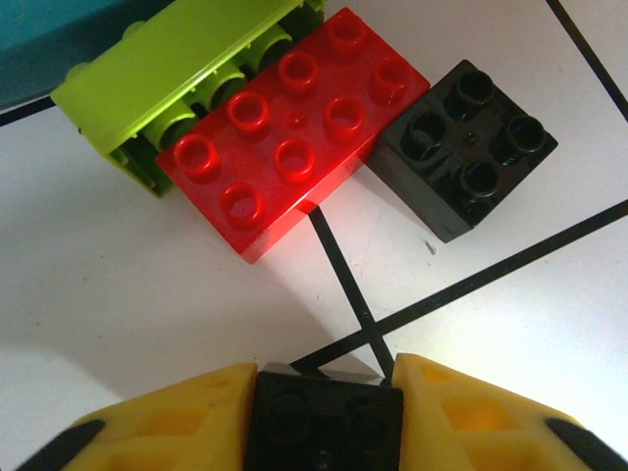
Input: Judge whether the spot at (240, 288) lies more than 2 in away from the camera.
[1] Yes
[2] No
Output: [1] Yes
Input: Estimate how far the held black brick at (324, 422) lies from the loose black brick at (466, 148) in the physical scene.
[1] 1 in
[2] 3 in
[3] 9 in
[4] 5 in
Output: [2] 3 in
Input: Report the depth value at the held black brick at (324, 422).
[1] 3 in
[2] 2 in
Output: [1] 3 in
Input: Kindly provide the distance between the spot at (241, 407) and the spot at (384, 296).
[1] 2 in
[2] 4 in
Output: [1] 2 in
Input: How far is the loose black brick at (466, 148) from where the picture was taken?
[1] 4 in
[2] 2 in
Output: [1] 4 in
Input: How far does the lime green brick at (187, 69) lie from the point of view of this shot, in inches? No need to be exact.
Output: 3 in
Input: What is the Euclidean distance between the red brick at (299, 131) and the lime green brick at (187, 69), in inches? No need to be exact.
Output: 1 in
